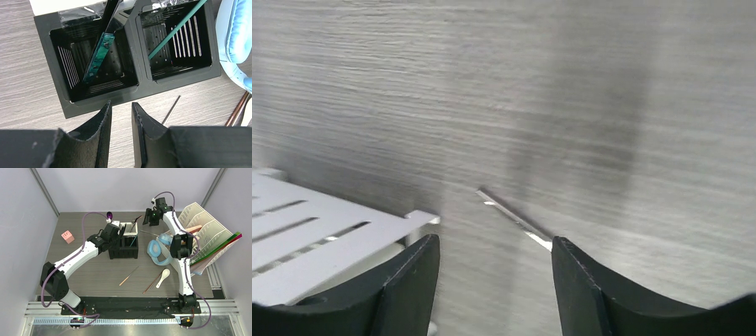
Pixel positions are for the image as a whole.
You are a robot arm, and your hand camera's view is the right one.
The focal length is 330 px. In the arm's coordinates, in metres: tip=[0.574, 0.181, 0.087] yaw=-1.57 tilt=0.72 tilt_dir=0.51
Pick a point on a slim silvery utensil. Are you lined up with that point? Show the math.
Slim silvery utensil: at (515, 221)
Spot straight below the gripper: (535, 206)
Error right in the picture ≈ -0.013 m
Error up in the picture ≈ -0.011 m
Picture right, in the arm's axes = (cos(yaw), sin(yaw)) = (cos(-1.57), sin(-1.57)) = (0.001, -1.000)
Picture up, in the arm's axes = (-sin(yaw), cos(yaw)) = (1.000, 0.001)
Move = error right × picture right + error up × picture up = -0.013 × (0.001, -1.000) + (-0.011) × (1.000, 0.001) = (-0.011, 0.013) m
Target = tip + move = (0.574, 0.181) + (-0.011, 0.013) = (0.563, 0.194) m
Length of the move = √((-0.011)² + 0.013²) = 0.017 m
Lined up (within 0.02 m)? 0.017 < 0.02, so yes
